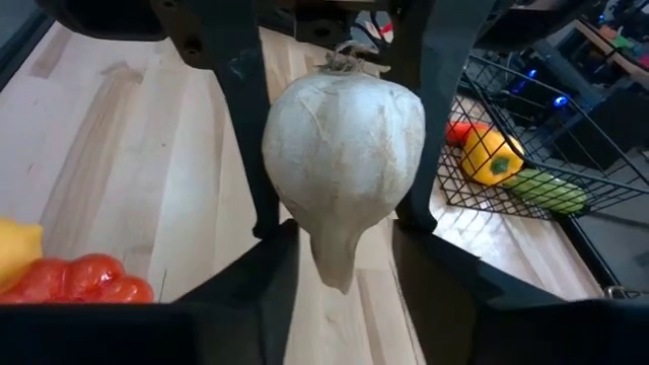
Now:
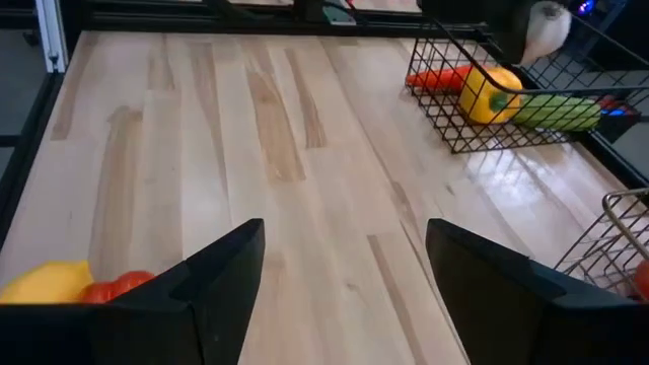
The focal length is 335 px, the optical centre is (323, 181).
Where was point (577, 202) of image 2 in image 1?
[551, 280]
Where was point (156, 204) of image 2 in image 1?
[136, 180]
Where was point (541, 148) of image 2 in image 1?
[525, 220]
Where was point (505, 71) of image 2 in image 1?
[512, 138]
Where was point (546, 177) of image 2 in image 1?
[525, 247]
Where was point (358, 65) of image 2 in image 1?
hidden
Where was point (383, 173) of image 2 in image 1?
hidden
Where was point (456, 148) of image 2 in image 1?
[453, 200]
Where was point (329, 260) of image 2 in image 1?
[312, 287]
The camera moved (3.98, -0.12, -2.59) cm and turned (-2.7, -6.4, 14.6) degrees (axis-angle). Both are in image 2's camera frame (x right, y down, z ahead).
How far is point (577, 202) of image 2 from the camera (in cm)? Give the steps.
Same point in image 1: (551, 280)
Lens distortion: small
With the camera's turn undone = (551, 280) rotated by (2.7, 6.4, -14.6) degrees = (626, 201)
Parallax in x = 626 - 577 = 49 px
Pixels from centre = 626 - 323 = 303 px
Depth = (focal length × move right - pixels from centre × move ahead) / parallax = (335 × 3.98 - 303 × (-2.59)) / 49 = (1333.3 - (-784.77)) / 49 = 2118.07 / 49 = 43.2 cm
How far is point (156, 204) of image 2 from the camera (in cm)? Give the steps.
Same point in image 1: (136, 180)
Lens distortion: small
With the camera's turn undone = (136, 180) rotated by (2.7, 6.4, -14.6) degrees = (186, 205)
Parallax in x = 186 - 156 = 30 px
Pixels from centre = 186 - 323 = -137 px
Depth = (focal length × move right - pixels from centre × move ahead) / parallax = (335 × 3.98 - (-137) × (-2.59)) / 30 = (1333.3 - 354.83) / 30 = 978.47 / 30 = 32.6 cm
